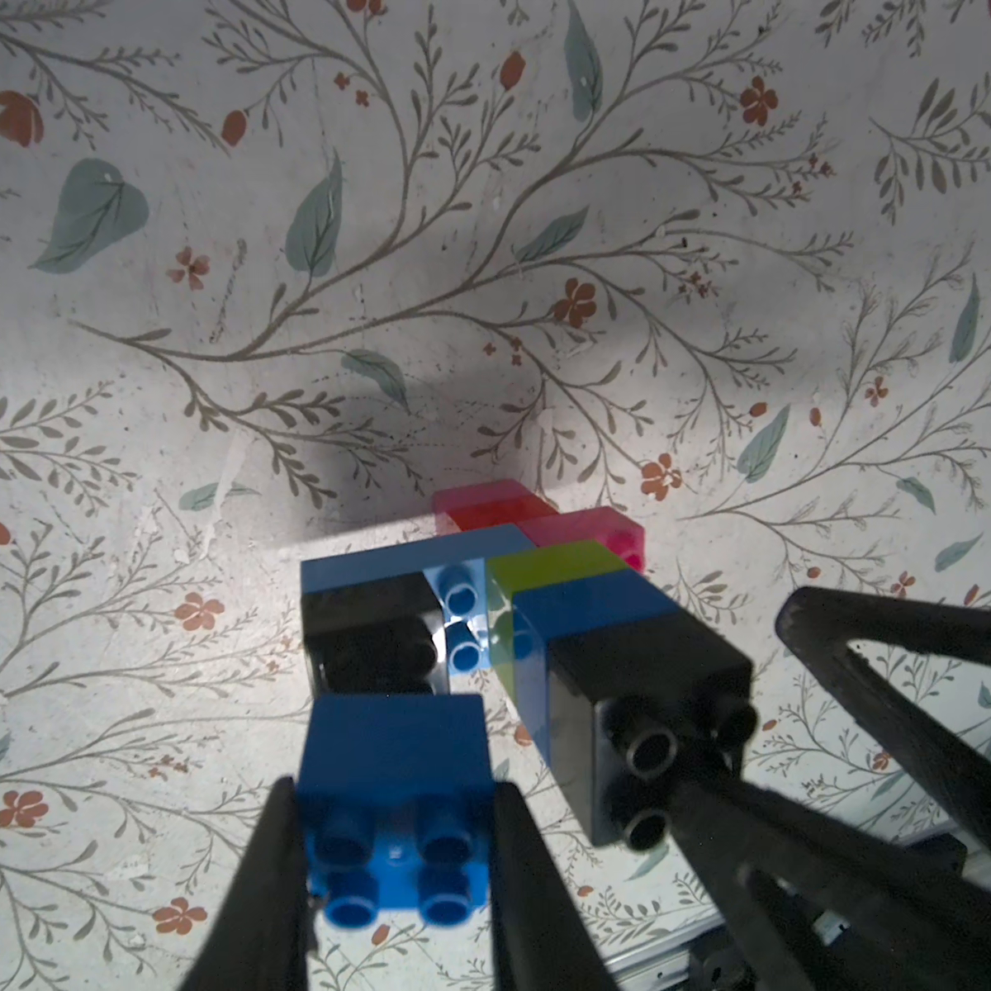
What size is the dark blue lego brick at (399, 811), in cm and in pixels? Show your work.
Real size ~ 3.0 cm
Edge pixels: (300, 811), (490, 811)
Size in the image = 490 - 300 = 190 px
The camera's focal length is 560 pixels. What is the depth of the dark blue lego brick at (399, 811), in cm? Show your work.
Distance from the camera = focal length * real size / size in the image = 560 * 3.0 / 190 = 8.8 cm
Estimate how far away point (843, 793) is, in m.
0.32
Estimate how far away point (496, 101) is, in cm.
17.1
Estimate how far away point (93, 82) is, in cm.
14.3
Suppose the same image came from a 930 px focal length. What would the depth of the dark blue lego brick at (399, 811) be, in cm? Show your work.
Distance from the camera = focal length * real size / size in the image = 930 * 3.0 / 190 = 14.7 cm
